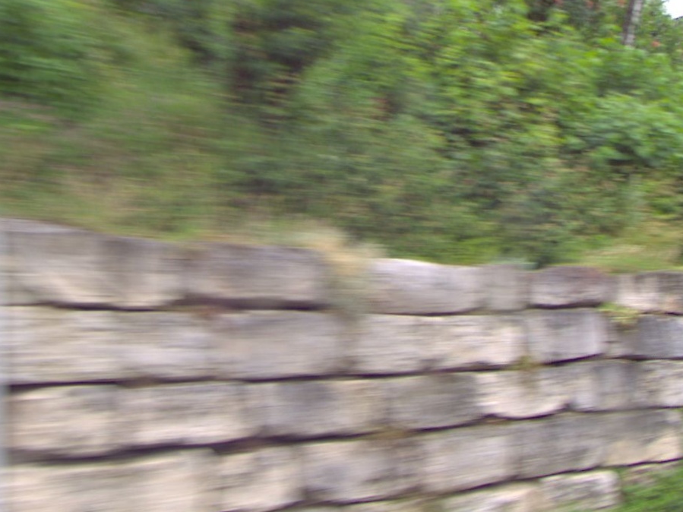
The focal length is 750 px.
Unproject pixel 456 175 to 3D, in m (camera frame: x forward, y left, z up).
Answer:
(6.40, -0.94, 0.64)

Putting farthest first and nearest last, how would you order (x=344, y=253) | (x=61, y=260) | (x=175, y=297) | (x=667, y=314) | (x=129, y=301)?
(x=667, y=314) → (x=344, y=253) → (x=175, y=297) → (x=129, y=301) → (x=61, y=260)

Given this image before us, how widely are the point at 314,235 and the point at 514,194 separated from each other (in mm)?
2482

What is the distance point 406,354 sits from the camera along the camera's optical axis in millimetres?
4426

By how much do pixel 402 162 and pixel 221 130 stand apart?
51.6 inches

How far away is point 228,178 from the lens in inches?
187

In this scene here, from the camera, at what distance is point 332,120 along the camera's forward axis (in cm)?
528

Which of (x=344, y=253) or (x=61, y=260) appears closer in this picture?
(x=61, y=260)

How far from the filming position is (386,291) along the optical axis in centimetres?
441

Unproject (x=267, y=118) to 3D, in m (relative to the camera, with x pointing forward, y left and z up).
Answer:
(5.21, 0.53, 0.90)

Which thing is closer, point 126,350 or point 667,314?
point 126,350

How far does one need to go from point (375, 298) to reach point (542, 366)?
1.32 m

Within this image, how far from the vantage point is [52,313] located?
3.06 metres

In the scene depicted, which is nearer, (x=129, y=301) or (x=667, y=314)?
(x=129, y=301)

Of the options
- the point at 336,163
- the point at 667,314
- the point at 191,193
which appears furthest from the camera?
the point at 667,314

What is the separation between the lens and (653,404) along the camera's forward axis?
5.64 m

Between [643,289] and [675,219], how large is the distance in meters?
1.74

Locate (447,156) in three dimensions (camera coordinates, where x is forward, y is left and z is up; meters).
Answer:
(6.38, -0.85, 0.78)

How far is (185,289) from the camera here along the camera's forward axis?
12.0ft

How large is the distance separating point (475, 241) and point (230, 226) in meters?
2.21

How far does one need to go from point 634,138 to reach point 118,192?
201 inches

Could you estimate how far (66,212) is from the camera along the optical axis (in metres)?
3.62

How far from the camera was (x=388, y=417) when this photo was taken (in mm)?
4309
